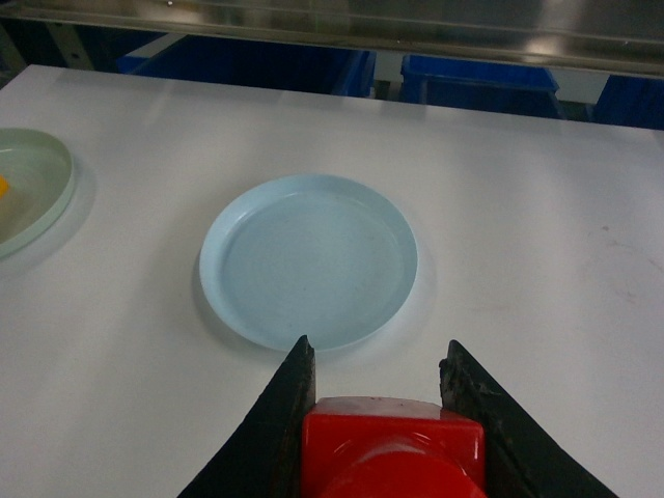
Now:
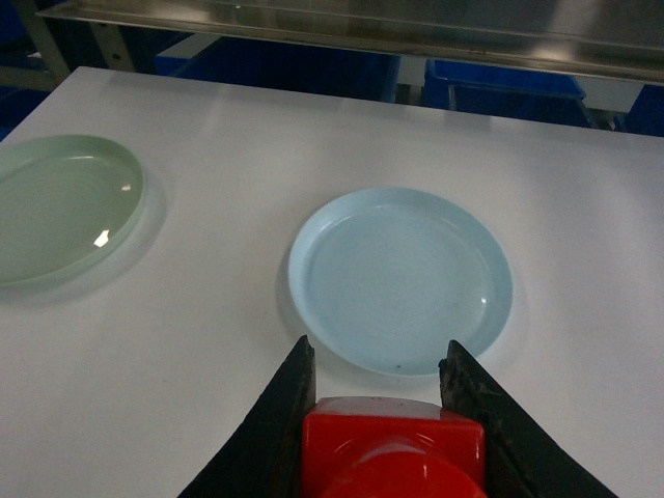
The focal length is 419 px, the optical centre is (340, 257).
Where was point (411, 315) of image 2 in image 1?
[318, 296]
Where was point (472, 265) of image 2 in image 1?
[386, 248]
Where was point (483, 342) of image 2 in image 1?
[385, 320]
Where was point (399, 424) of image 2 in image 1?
on the gripper
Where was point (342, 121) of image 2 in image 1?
[280, 113]
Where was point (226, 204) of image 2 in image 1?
[155, 193]
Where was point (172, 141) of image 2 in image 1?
[111, 134]
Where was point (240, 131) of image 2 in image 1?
[178, 124]
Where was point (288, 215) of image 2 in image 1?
[213, 202]
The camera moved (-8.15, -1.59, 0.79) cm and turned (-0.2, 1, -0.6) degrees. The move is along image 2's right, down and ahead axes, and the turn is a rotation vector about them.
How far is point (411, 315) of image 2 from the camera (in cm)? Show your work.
Same point in image 1: (318, 296)
Lens distortion: small
Without the rotation = (318, 296) rotated by (0.2, -1, 0.6) degrees = (310, 294)
Parallax in x = 310 − 411 = -101 px
Pixels from centre = 310 − 340 = -30 px
Depth = (focal length × move right − pixels from centre × move ahead) / parallax = (419 × (-8.15) − (-30) × 0.79) / (-101) = (-3414.85 − (-23.7)) / (-101) = -3391.15 / (-101) = 33.6 cm
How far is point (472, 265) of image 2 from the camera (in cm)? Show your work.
Same point in image 1: (386, 248)
Lens distortion: small
Without the rotation = (386, 248) rotated by (0.2, -1, 0.6) degrees = (379, 247)
Parallax in x = 379 − 472 = -93 px
Pixels from centre = 379 − 340 = 39 px
Depth = (focal length × move right − pixels from centre × move ahead) / parallax = (419 × (-8.15) − 39 × 0.79) / (-93) = (-3414.85 − 30.81) / (-93) = -3445.66 / (-93) = 37.1 cm
